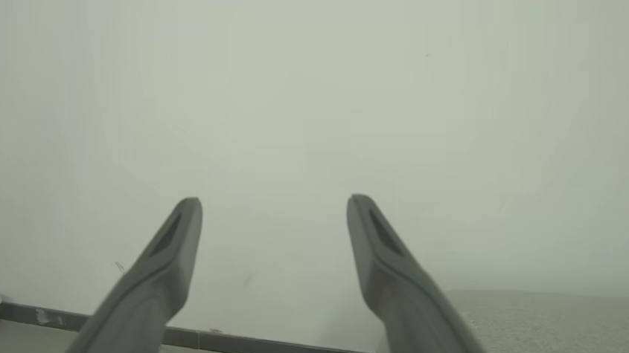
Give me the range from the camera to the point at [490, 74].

approx. 0.607 m

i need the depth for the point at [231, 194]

approx. 0.677 m

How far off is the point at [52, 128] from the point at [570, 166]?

approx. 0.907 m

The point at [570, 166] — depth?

approx. 0.647 m

